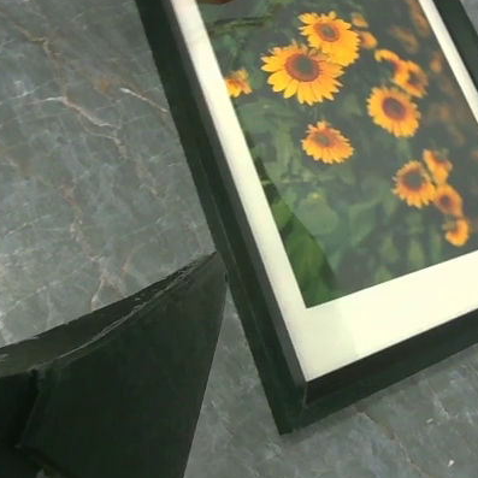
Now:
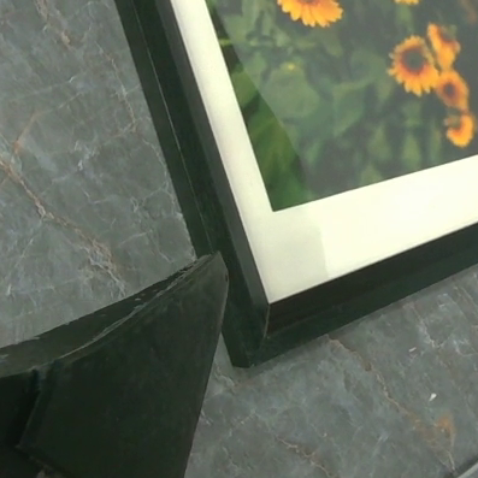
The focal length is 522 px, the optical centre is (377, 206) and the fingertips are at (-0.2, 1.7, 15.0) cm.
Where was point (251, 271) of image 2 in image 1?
[291, 354]
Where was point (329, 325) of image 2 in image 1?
[355, 397]
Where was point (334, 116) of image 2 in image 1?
[351, 230]
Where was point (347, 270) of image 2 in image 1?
[369, 352]
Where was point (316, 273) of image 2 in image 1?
[344, 356]
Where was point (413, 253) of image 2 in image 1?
[425, 335]
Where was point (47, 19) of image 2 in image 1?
[143, 180]
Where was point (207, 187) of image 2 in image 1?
[256, 292]
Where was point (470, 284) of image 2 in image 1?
[477, 362]
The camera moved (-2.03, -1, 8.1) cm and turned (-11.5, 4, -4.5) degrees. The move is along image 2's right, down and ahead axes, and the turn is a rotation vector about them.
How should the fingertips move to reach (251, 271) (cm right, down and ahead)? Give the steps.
In image 1: (291, 354)
Lens distortion: small
Without the rotation = (291, 354) rotated by (11.5, -4, 4.5) degrees = (249, 239)
Shift in y = 239 - 271 = -32 px
Pixels from centre = 239 - 206 = 33 px
Depth = (focal length × move down - pixels from centre × move ahead) / shift = (522 × (-1) - 33 × 8.1) / (-32) = (-522 - 267.3) / (-32) = -789.3 / (-32) = 24.7 cm
Right of the camera = (x - centre x) × depth / focal length = (251 - 377) × 24.7 / 522 = -6.0 cm
Down from the camera = (y - centre y) × depth / focal length = (271 - 206) × 24.7 / 522 = 3.1 cm
From the fingertips = (right, down, depth) - fingertips = (-6.0, 3.1, 24.7) - (-0.2, 1.7, 15.0) = (-5.8, 1.4, 9.7) cm
Between the fingers? no
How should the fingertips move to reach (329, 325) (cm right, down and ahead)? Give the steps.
In image 1: (355, 397)
Lens distortion: small
Without the rotation = (355, 397) rotated by (11.5, -4, 4.5) degrees = (310, 282)
Shift in y = 282 - 325 = -43 px
Pixels from centre = 282 - 206 = 76 px
Depth = (focal length × move down - pixels from centre × move ahead) / shift = (522 × (-1) - 76 × 8.1) / (-43) = (-522 - 615.6) / (-43) = -1137.6 / (-43) = 26.5 cm
Right of the camera = (x - centre x) × depth / focal length = (329 - 377) × 26.5 / 522 = -2.4 cm
Down from the camera = (y - centre y) × depth / focal length = (325 - 206) × 26.5 / 522 = 6.0 cm
From the fingertips = (right, down, depth) - fingertips = (-2.4, 6.0, 26.5) - (-0.2, 1.7, 15.0) = (-2.2, 4.3, 11.5) cm
Between the fingers? no
